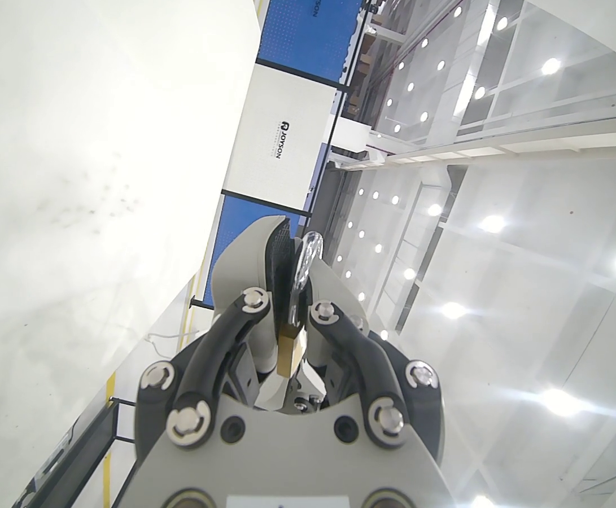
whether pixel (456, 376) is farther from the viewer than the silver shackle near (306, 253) yes
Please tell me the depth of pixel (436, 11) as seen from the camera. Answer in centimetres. About 569.5 cm.
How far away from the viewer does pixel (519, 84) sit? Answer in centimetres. Its depth is about 416.0 cm.
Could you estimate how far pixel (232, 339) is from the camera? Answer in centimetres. About 8.3 cm from the camera.
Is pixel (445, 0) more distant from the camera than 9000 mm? no
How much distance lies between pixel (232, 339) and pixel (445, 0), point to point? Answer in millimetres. Around 8217 mm, point to point.
